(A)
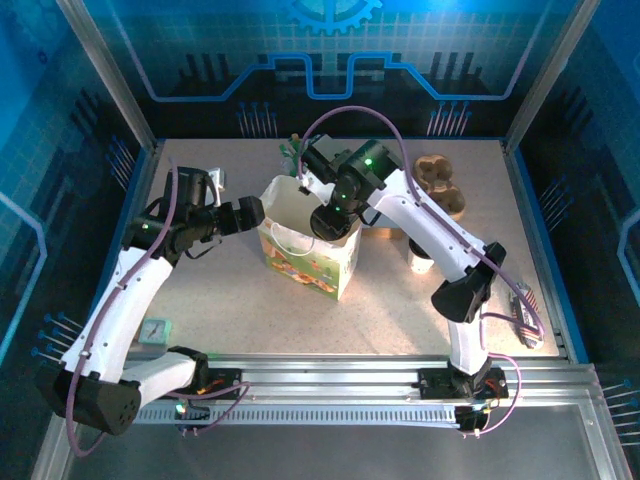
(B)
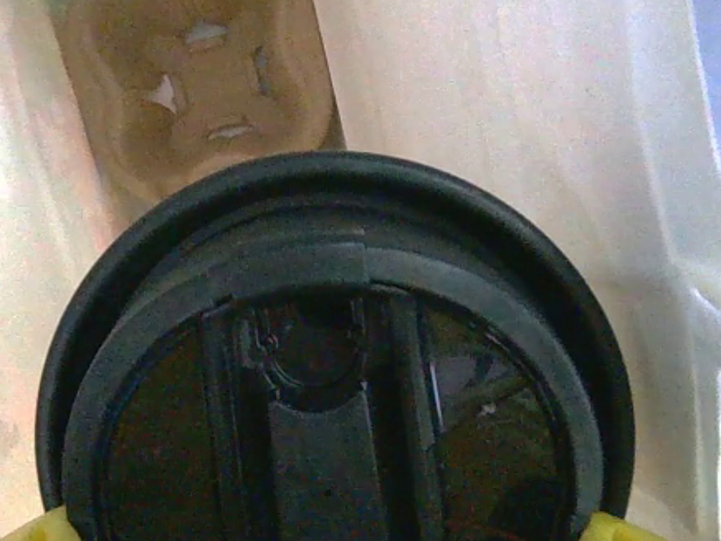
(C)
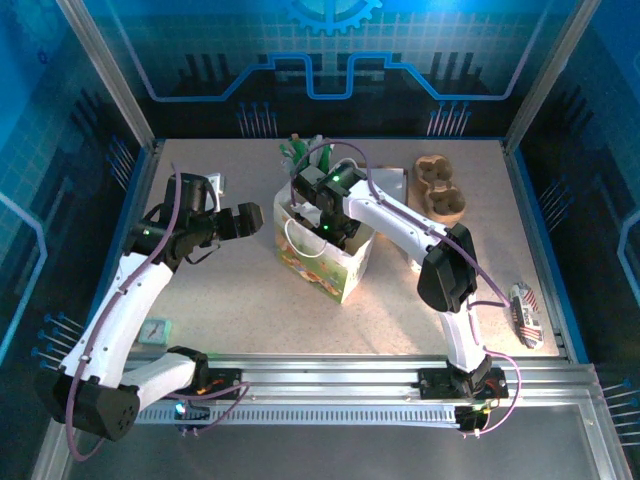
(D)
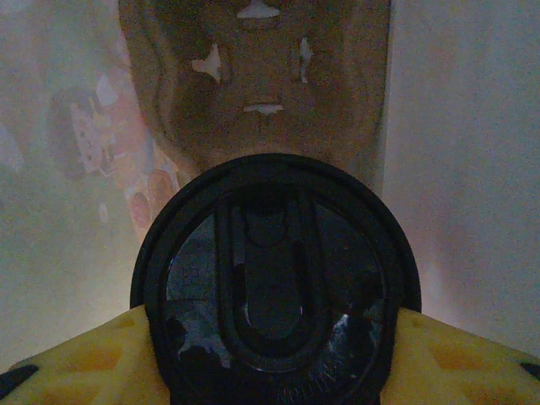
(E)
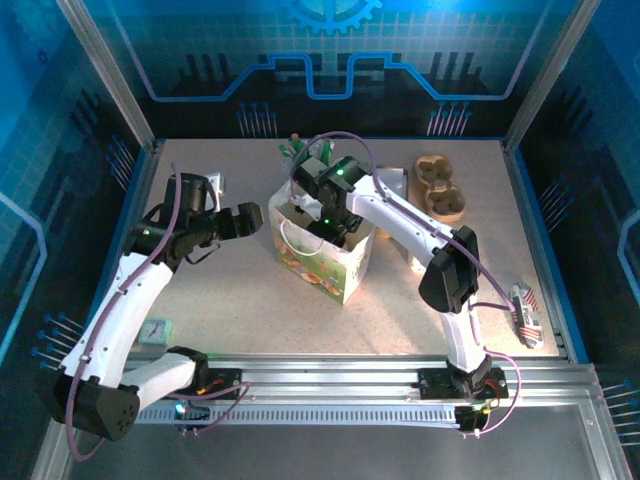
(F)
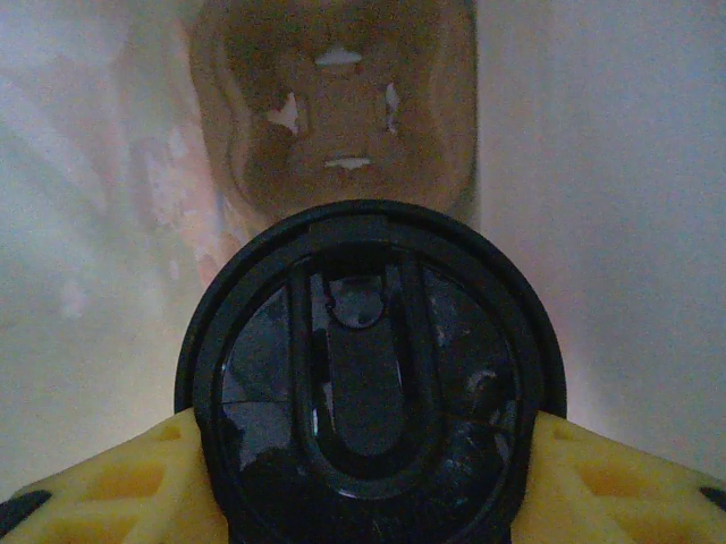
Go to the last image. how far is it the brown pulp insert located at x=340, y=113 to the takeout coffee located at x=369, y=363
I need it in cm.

15.3

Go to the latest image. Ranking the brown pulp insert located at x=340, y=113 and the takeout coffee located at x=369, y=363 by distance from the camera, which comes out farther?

brown pulp insert

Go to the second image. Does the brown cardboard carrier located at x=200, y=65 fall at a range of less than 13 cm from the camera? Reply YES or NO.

NO

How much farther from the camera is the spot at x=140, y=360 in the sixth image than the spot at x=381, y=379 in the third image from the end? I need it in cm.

17.5

